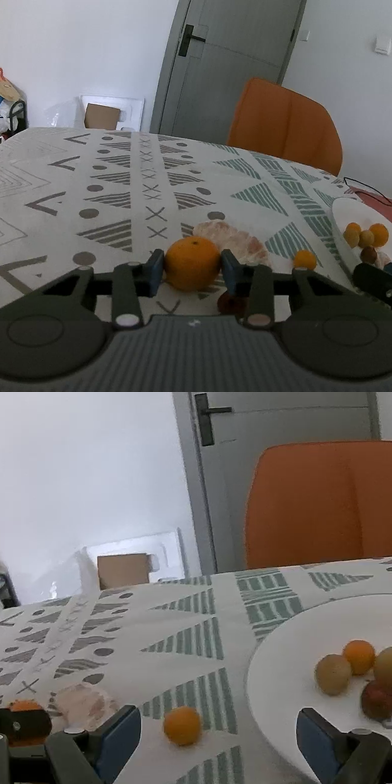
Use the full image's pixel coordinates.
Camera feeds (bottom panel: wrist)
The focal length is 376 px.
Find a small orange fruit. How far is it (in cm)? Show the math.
Pixel: (182, 725)
Endpoints: (162, 726), (202, 726)
Size in the image = 202 − 162 = 40 px
Physical size ≈ 2.5 cm
Distance = focal length × physical size / size in the image = 376 × 2.5 / 40 = 23.5 cm
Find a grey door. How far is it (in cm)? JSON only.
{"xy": [276, 418], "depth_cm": 143.2}
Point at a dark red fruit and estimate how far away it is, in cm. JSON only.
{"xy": [379, 700], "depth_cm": 20.8}
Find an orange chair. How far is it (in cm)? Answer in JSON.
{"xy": [357, 503], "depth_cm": 70.0}
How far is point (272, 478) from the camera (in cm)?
66.0
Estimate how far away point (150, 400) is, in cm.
140.4
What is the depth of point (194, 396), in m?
1.389
